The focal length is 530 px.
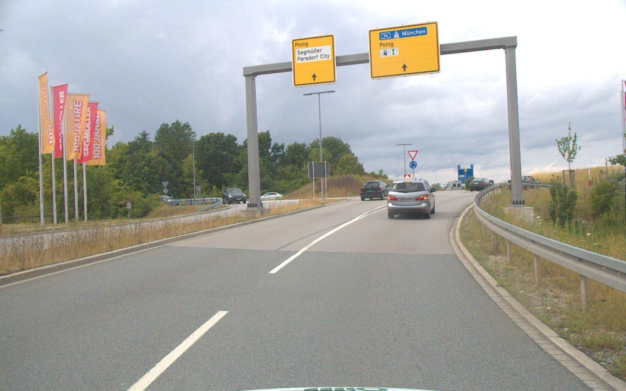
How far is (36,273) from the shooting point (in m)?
8.74

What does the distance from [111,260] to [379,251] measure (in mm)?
6016

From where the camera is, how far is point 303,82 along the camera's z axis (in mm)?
23650

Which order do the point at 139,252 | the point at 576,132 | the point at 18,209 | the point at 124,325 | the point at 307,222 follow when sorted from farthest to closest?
the point at 18,209 → the point at 576,132 → the point at 307,222 → the point at 139,252 → the point at 124,325

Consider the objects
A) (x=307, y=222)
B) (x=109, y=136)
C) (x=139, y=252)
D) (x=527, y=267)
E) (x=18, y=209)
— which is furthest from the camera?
(x=18, y=209)

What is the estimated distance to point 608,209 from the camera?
32.8 meters

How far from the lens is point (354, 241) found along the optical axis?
14393 mm

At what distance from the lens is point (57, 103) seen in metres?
31.1

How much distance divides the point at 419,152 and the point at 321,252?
2961cm

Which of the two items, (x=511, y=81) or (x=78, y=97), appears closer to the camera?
(x=511, y=81)

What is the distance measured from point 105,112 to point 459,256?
33.2m

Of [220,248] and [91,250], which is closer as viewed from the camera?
[91,250]

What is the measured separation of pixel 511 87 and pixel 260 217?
11634 mm

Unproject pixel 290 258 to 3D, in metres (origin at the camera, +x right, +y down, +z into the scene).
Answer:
(-0.61, 1.38, 11.46)

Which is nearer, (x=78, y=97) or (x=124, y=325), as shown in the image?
(x=124, y=325)

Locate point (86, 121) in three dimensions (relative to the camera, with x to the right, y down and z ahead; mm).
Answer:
(-14584, -4276, 33097)

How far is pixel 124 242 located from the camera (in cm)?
1274

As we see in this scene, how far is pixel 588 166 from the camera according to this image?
6784cm

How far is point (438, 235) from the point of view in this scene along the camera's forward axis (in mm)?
15736

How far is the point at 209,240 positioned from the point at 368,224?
7.31m

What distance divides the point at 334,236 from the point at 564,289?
327 inches

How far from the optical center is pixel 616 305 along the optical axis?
6.38m

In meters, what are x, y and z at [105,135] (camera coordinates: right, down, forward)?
(-15.24, -3.90, 37.64)
